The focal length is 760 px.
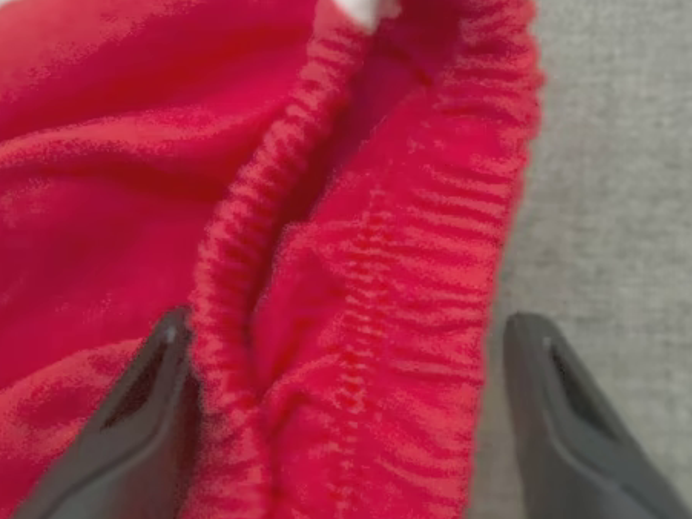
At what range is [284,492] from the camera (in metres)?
0.086

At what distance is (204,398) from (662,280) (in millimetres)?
59

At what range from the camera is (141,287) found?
10.5 cm

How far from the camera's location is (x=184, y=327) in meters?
0.096

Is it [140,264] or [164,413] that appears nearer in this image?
[164,413]

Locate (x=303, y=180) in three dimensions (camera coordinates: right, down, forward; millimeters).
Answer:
(-6, -10, 96)

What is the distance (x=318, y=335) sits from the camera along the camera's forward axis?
0.298 ft

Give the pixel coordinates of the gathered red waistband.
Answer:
[355,361]

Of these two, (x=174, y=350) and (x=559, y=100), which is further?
(x=559, y=100)

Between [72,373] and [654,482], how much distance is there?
72mm

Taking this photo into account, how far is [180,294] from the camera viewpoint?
0.105 m

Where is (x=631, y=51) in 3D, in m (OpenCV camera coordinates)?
(0.045, -0.033, 0.120)

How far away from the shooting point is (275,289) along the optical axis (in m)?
0.094

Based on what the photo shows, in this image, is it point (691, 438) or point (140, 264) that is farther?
point (140, 264)

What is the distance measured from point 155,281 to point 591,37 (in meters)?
0.079

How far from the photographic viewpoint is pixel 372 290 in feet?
0.291

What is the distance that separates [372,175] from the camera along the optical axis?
95 mm
